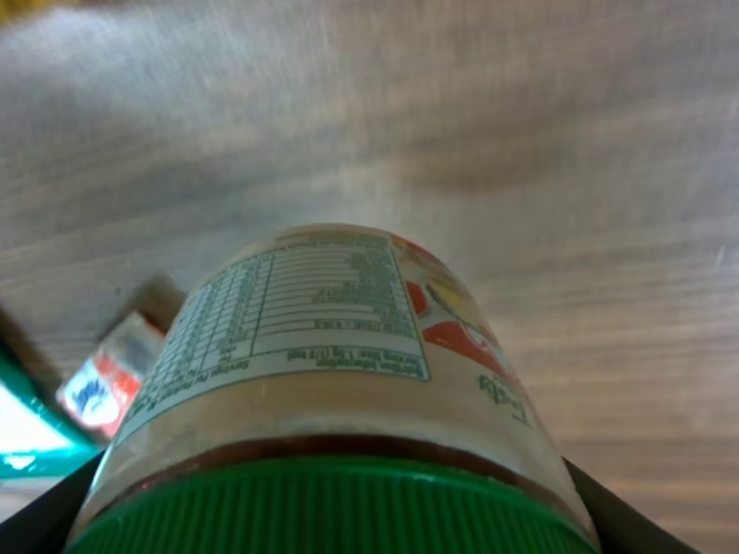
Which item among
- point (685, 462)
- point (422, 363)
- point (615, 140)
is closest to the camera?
point (422, 363)

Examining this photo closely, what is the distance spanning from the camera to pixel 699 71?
0.120 metres

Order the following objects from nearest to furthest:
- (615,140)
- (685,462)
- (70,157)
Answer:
(615,140), (70,157), (685,462)

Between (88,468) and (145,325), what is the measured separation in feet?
0.435

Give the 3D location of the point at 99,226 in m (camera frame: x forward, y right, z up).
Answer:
(0.181, -0.102, 0.019)

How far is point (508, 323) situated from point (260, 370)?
121mm

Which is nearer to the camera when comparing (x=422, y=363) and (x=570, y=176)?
(x=422, y=363)

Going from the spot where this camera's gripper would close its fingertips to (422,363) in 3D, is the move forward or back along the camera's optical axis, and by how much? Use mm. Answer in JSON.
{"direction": "back", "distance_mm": 28}

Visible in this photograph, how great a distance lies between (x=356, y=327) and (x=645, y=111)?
10.1 centimetres

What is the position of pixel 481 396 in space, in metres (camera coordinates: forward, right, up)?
(0.067, 0.015, -0.016)

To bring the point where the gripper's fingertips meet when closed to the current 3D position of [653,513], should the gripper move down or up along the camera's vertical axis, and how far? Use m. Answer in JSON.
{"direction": "down", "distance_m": 0.060}

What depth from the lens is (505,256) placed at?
155 millimetres

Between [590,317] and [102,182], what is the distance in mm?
170

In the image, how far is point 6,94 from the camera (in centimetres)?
15.8

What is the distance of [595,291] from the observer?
6.15 inches

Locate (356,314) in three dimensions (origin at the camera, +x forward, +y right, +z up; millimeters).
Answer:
(73, -2, -6)

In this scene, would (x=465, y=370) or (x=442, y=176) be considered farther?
(x=442, y=176)

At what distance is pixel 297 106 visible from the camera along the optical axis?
14.2cm

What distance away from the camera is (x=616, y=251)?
148mm

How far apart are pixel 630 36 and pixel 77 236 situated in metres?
0.190

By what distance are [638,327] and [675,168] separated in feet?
0.169

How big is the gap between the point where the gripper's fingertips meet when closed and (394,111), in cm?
9.2

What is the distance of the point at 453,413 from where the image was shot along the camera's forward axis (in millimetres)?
62

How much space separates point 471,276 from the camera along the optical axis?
0.530 feet

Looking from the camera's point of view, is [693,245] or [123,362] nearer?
[693,245]

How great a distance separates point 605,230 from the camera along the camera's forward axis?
14.5cm

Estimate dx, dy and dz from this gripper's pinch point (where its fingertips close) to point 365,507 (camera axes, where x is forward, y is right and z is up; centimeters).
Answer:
(-4.5, 0.7, 1.2)
